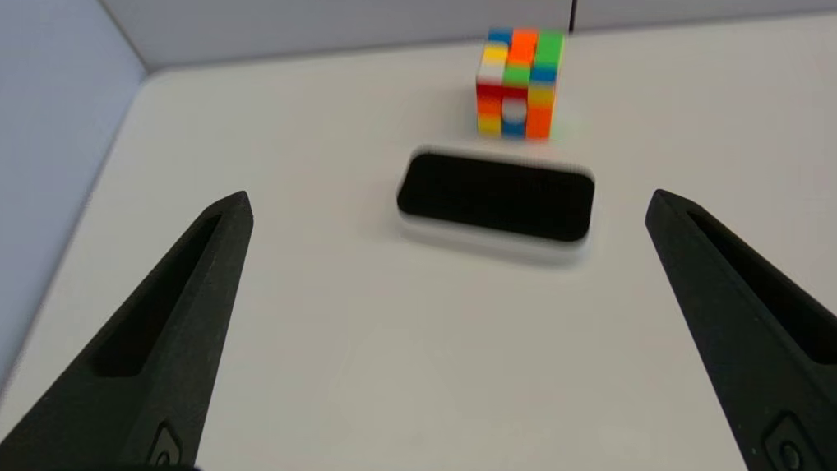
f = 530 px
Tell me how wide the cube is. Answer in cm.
about 5.5 centimeters
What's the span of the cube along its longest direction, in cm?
about 8.0 centimeters
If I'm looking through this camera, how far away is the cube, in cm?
about 37.0 centimeters
